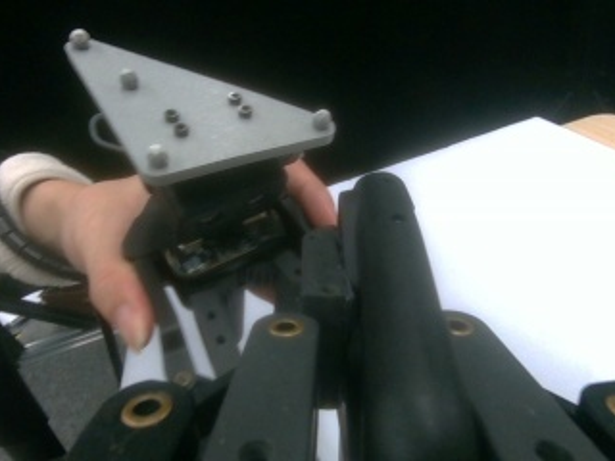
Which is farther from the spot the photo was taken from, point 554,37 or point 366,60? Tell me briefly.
Looks like point 554,37.
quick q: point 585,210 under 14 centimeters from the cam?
No
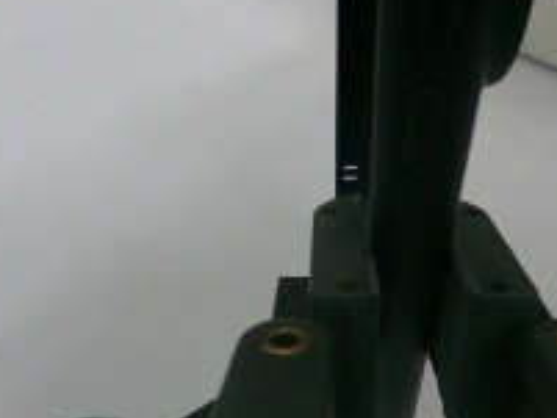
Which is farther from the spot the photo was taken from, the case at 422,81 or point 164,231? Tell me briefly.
Looks like point 164,231.
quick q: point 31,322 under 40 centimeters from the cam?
Yes
